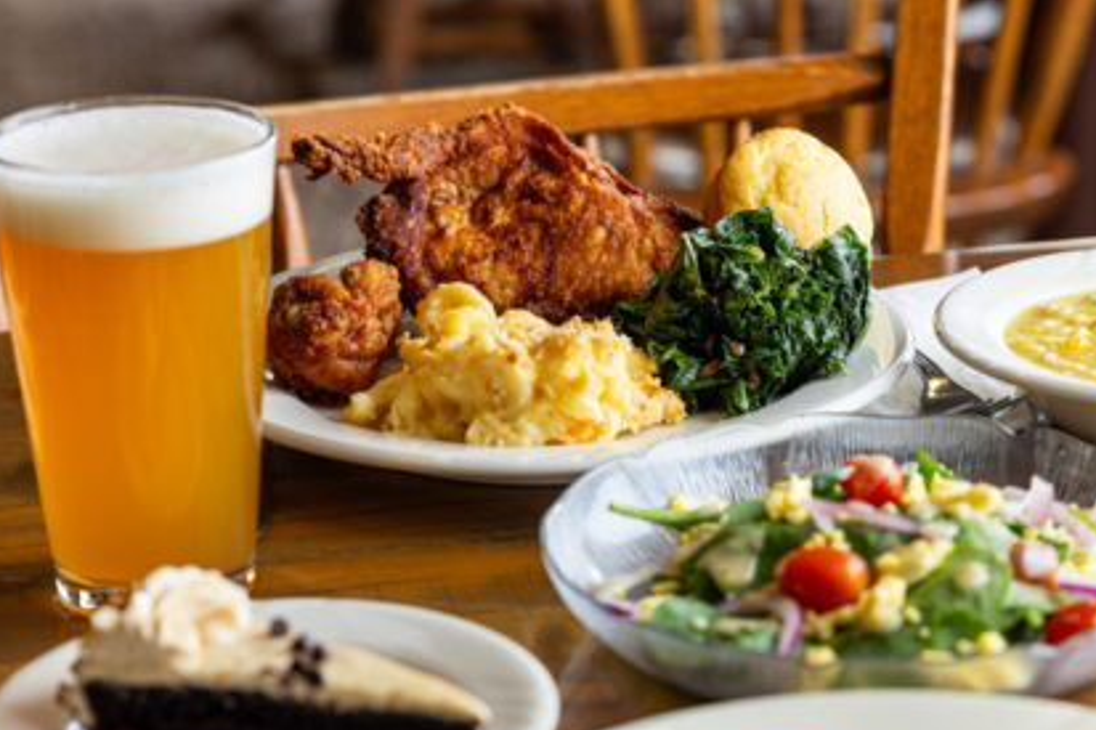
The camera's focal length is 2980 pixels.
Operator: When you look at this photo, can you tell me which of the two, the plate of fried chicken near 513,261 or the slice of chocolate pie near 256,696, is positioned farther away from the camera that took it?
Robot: the plate of fried chicken
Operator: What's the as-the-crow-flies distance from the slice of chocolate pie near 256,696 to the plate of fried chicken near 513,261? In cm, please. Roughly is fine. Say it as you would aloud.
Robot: thirty-four centimetres
